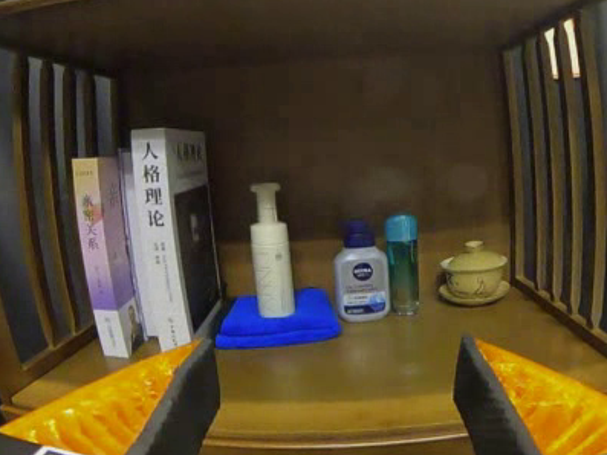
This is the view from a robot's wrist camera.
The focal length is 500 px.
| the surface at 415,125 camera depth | 63.0 centimetres. |
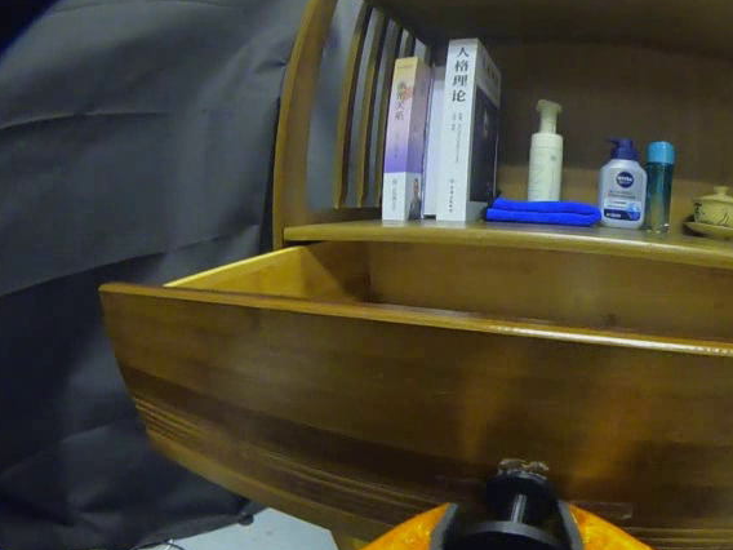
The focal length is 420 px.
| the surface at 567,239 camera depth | 27.9 centimetres. |
